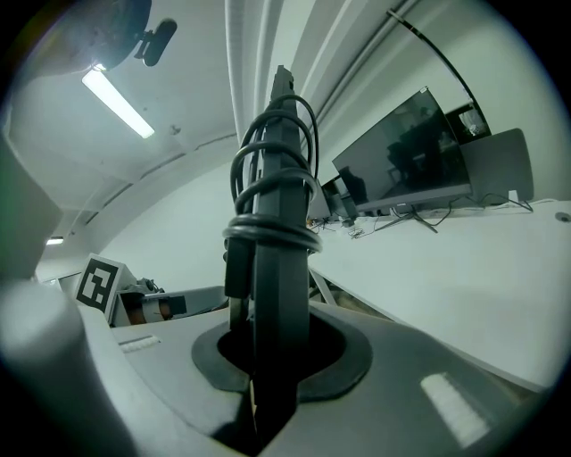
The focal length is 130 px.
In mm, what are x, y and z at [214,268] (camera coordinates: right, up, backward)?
(-1238, -659, -2142)

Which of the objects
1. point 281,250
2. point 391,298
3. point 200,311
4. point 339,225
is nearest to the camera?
point 281,250

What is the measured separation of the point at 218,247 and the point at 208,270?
435 millimetres

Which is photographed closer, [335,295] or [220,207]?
[335,295]

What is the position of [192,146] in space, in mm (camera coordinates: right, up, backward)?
(-1914, 1714, -2173)

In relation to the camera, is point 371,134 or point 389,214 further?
point 389,214

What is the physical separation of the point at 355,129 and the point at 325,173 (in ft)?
2.24

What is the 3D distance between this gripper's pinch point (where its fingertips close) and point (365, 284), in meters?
0.39

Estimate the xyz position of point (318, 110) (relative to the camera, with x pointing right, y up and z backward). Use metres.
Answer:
(0.314, 1.137, -1.006)

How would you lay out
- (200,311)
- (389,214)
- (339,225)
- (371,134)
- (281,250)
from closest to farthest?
(281,250) → (200,311) → (371,134) → (389,214) → (339,225)

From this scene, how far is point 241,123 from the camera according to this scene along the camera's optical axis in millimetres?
1056

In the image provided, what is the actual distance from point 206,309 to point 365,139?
773 mm

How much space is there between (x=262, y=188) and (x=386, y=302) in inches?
15.17

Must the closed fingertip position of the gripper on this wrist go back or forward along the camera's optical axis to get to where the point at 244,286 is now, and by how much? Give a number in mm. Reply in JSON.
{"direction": "back", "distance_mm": 44}

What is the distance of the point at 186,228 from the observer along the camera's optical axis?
6.806 feet

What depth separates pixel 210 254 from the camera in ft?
7.03

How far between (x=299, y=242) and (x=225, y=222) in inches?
96.01

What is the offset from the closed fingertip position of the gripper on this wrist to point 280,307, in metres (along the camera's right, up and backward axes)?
(0.005, 0.021, 0.054)

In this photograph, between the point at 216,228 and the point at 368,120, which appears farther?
the point at 216,228

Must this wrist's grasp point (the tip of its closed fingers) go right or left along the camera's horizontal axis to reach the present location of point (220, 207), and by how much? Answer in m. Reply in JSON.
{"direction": "left", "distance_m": 1.151}

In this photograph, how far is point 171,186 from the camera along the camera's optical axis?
204.8 centimetres

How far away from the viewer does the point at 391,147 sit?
0.41 metres

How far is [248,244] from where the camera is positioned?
2.51 inches

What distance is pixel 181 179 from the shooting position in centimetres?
210.5

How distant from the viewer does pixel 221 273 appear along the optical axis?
2164 millimetres

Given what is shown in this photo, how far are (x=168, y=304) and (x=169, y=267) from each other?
2736mm

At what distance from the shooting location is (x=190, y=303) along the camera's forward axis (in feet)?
0.41
